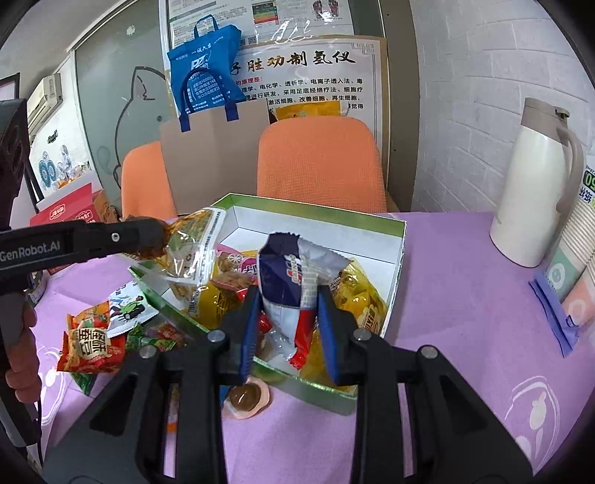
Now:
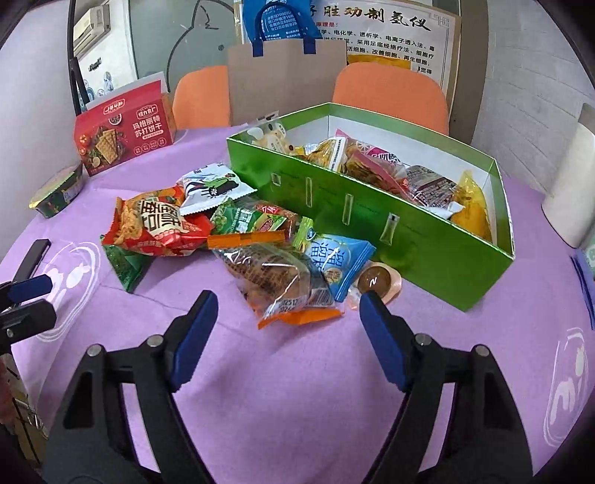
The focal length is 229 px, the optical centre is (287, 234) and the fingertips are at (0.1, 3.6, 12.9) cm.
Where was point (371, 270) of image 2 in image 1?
[239, 389]
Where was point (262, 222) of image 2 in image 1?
[157, 348]
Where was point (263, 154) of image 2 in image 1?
[149, 290]
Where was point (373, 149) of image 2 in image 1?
[246, 260]
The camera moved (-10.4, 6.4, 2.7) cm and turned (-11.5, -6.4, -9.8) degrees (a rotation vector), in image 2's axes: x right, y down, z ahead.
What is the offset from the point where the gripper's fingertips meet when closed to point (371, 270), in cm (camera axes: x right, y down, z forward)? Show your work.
Same point in image 1: (239, 389)
Lens distortion: too large to triangulate
Depth ~ 16.1 cm
Right of the camera ~ 6.3 cm
Down from the camera ~ 2.7 cm
Offset = (right, down, depth) - fingertips = (6.3, 2.7, 16.1) - (0.1, 3.6, 12.9) = (6.2, -0.9, 3.2) cm
Between the fingers? no
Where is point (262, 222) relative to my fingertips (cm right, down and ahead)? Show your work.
Same point in image 1: (157, 348)
Lens distortion: too large to triangulate
Depth ~ 18.7 cm
Right of the camera = (x - centre x) * depth / focal length = (262 - 287) * 18.7 / 229 = -2.0 cm
Down from the camera = (y - centre y) * depth / focal length = (222 - 234) * 18.7 / 229 = -1.0 cm
Offset = (right, down, depth) - fingertips = (-2.0, -1.0, 18.7) - (0.1, 3.6, 12.9) = (-2.1, -4.6, 5.8) cm
Between the fingers? no
